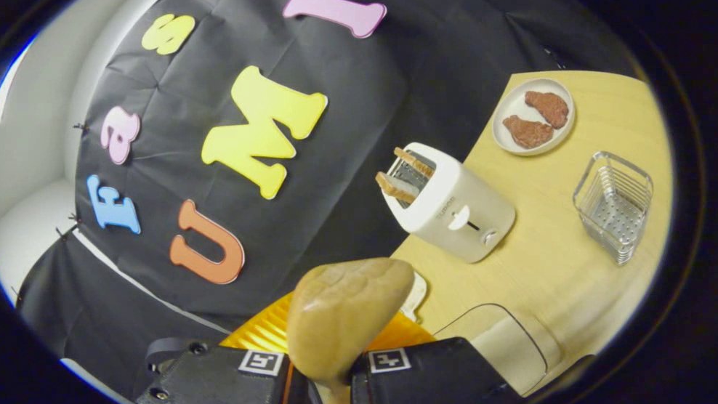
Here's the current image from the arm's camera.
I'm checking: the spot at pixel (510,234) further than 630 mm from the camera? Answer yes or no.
No.
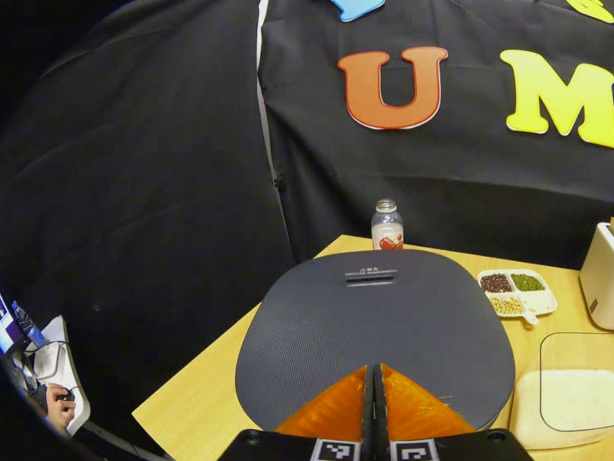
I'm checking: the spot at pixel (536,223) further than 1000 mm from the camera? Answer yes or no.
No.
